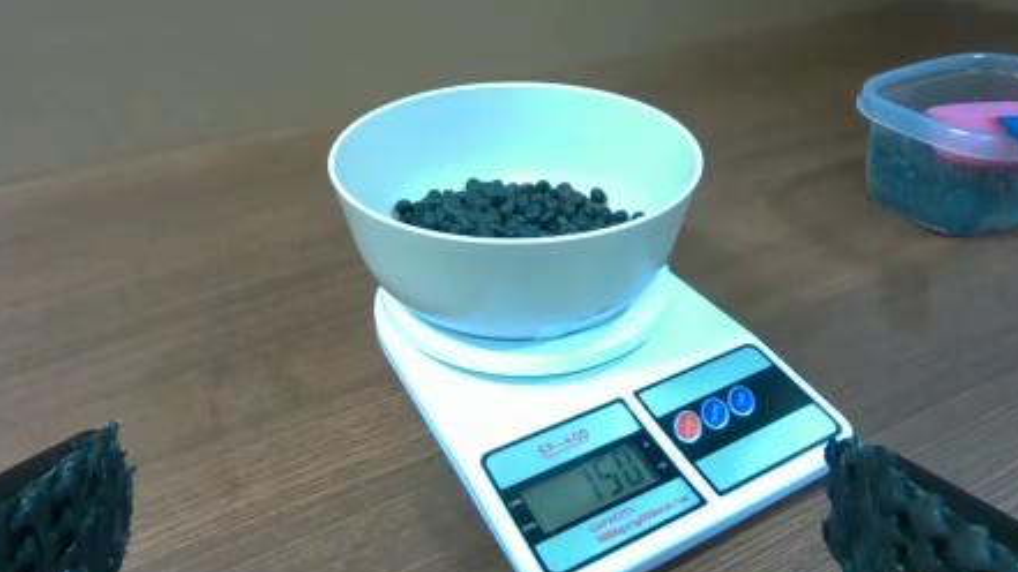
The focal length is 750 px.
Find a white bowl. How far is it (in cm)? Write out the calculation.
Position in the image: (518, 289)
Opposite edges: (345, 211), (684, 211)
Span in the image = 684 - 345 = 339 px
True span ≈ 13.4 cm
Depth = focal length · true span / span in the image = 750 · 13.4 / 339 = 29.6 cm
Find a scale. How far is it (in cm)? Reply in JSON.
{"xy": [629, 430], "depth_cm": 30.0}
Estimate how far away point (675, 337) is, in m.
0.346
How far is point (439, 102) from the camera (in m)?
0.403
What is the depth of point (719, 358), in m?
0.334
